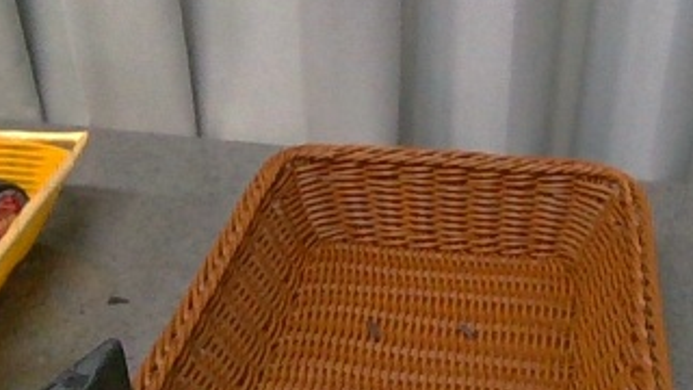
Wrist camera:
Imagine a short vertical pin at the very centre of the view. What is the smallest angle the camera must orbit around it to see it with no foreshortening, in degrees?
31
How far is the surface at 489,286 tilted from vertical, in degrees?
88
